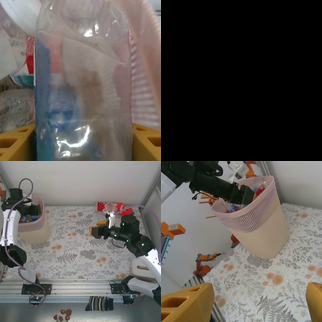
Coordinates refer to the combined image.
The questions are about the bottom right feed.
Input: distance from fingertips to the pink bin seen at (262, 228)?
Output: Approximately 41.0 centimeters
